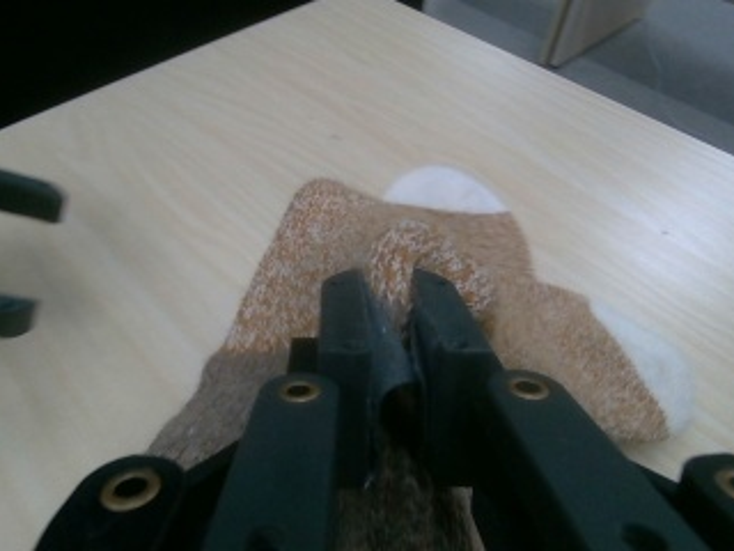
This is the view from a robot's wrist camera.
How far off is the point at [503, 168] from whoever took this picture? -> Roughly 14.3 inches
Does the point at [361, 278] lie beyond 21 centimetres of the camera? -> No
